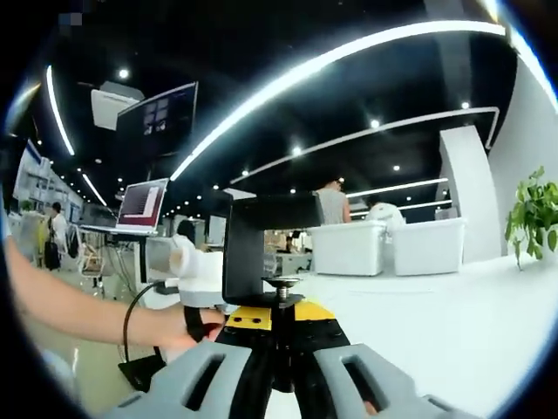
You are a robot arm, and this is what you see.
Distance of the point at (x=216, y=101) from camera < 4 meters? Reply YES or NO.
YES
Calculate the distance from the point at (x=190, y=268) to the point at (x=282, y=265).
3.44 meters
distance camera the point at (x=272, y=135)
3.37 meters
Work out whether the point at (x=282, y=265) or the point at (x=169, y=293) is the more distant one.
the point at (x=282, y=265)
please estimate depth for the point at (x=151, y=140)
0.66 meters
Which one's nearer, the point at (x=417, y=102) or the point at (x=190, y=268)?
the point at (x=190, y=268)
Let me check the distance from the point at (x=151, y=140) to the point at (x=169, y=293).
0.70 meters
